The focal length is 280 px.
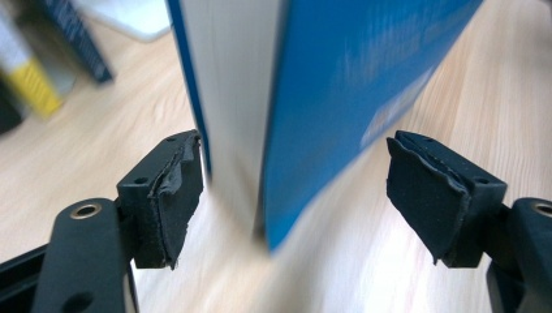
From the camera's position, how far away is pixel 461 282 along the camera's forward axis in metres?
0.146

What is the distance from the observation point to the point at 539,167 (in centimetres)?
19.7

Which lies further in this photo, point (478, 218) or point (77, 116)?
point (77, 116)

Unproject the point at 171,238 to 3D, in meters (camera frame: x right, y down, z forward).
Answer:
(-0.030, 0.023, 0.080)

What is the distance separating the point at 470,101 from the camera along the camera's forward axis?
236mm

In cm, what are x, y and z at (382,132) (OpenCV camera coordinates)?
(7.4, -1.7, 19.6)

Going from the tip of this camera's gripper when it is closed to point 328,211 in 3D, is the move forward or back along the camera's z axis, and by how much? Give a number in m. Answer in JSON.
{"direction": "forward", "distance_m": 0.054}

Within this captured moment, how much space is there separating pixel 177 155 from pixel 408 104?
0.587 ft

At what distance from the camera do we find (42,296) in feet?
0.155

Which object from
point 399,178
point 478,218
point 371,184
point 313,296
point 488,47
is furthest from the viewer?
point 488,47

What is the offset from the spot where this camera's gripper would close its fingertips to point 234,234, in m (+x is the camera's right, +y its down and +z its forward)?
(-0.032, 0.040, 0.043)

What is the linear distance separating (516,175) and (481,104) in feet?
0.231

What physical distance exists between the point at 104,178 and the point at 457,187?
180mm

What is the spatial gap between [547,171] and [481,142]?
4.4 cm

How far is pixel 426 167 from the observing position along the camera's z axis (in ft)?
0.260

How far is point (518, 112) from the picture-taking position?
9.08 inches

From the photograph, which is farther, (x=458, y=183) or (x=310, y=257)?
(x=310, y=257)

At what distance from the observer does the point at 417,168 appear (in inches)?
3.26

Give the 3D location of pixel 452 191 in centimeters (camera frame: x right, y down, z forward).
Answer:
(4.3, 0.8, 6.9)

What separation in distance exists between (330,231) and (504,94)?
213 mm

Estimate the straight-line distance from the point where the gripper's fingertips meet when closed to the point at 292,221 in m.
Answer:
0.056

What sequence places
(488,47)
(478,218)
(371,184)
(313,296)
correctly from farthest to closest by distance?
(488,47)
(371,184)
(313,296)
(478,218)

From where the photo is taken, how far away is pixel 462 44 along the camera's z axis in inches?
11.39

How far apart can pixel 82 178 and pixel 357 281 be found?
6.63 inches

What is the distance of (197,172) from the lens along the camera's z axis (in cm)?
10.0

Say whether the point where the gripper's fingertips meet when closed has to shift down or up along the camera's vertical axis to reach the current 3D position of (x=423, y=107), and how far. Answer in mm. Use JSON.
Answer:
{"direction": "up", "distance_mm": 42}

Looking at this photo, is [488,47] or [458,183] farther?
[488,47]
